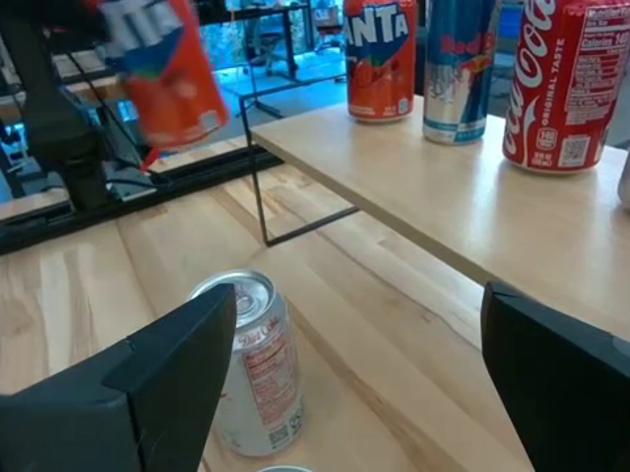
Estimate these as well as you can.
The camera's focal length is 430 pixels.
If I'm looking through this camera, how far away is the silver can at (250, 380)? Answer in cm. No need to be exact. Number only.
25

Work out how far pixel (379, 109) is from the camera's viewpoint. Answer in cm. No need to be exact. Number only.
40

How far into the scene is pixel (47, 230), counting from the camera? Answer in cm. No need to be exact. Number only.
59

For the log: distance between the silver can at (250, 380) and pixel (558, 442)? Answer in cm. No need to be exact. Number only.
20

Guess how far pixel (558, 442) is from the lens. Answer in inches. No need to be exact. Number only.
3

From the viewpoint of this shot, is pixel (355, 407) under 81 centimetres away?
Yes.

